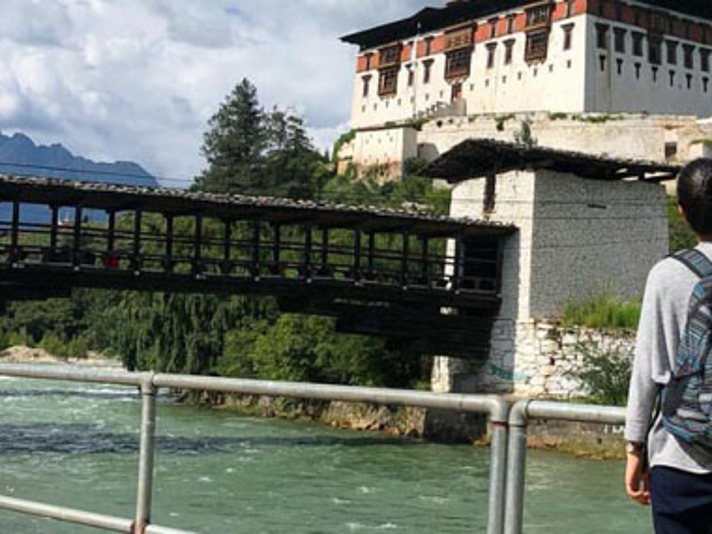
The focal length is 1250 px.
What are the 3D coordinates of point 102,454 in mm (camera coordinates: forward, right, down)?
(20530, -3998, 2966)

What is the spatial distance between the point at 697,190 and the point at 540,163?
94.1 feet

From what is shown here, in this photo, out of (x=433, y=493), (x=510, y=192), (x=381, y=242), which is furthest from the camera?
(x=381, y=242)

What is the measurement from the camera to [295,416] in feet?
106

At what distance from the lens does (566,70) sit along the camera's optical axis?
201 ft

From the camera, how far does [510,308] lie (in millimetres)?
31611

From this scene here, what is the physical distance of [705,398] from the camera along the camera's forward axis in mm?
2621

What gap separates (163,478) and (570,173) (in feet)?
81.2

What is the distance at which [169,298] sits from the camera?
130ft

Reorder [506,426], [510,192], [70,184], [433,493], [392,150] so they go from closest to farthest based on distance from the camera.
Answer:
[506,426] → [433,493] → [70,184] → [510,192] → [392,150]

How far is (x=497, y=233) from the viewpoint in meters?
31.9

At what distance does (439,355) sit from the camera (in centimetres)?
3280

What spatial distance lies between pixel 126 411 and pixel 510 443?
93.0 feet

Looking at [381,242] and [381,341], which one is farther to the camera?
[381,242]

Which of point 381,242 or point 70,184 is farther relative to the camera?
point 381,242

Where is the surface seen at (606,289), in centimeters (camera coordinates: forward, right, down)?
(3261, 660, 60)

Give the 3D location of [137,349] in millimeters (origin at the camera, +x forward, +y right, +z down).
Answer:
(39988, -6736, 2548)

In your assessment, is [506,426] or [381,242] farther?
[381,242]

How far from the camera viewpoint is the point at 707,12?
212 ft

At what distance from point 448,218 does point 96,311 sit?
35.5 metres

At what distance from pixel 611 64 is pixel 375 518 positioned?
56.5 meters

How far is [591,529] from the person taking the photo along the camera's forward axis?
7.78 m

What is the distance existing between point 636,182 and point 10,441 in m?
17.8
